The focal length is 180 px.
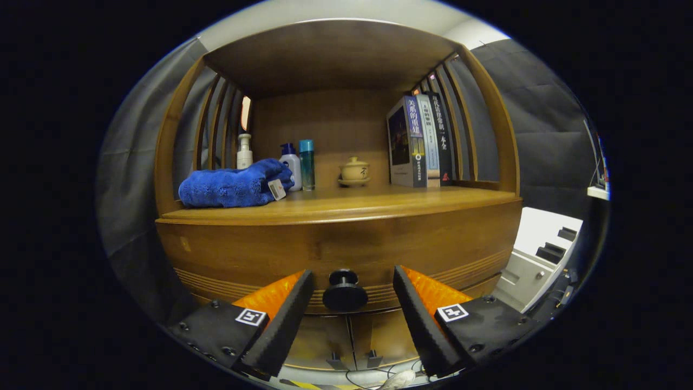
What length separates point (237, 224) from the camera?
0.168 metres

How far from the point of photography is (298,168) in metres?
0.452

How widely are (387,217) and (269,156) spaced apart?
0.492 meters

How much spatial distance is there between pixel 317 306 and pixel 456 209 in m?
0.214

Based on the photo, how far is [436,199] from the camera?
0.211 m

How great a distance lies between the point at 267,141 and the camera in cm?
50.8

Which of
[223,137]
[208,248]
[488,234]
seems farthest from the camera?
[223,137]

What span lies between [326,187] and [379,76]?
0.450 metres

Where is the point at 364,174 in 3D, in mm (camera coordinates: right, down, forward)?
(37, -86, 465)

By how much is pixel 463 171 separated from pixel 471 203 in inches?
7.74

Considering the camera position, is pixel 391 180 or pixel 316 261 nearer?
pixel 316 261

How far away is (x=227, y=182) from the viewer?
201 mm

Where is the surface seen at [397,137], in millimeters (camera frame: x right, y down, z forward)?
(127, -202, 439)

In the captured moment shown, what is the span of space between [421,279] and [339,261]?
91mm

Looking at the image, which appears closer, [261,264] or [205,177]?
[261,264]

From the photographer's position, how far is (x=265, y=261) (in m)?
0.175

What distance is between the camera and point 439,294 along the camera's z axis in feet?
0.300

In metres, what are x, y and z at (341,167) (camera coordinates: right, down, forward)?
(-0.026, -0.109, 0.469)

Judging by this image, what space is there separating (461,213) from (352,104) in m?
0.530

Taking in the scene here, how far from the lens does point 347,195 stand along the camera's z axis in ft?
0.984

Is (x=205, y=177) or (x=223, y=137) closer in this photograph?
(x=205, y=177)

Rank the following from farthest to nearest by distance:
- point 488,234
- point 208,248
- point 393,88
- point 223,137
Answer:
1. point 393,88
2. point 223,137
3. point 488,234
4. point 208,248

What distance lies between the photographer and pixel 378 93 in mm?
514
